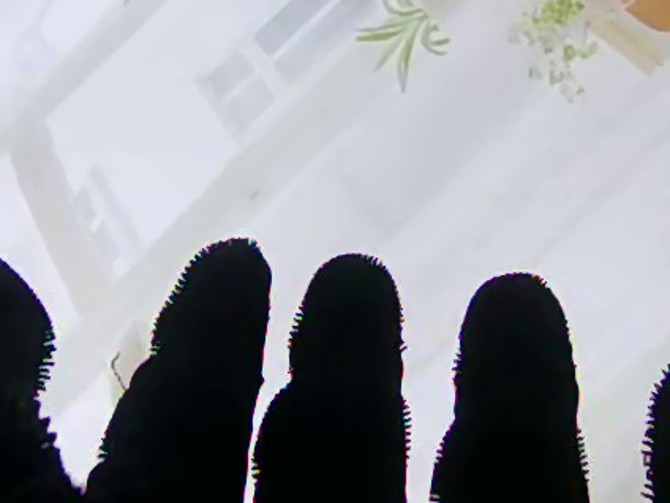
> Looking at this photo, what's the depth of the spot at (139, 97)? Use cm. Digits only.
71.4
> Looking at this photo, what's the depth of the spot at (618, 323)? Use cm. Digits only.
47.9
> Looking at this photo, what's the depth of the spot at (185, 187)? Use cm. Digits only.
65.1
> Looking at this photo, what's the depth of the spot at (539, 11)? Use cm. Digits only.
54.0
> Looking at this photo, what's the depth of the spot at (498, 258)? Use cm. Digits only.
51.6
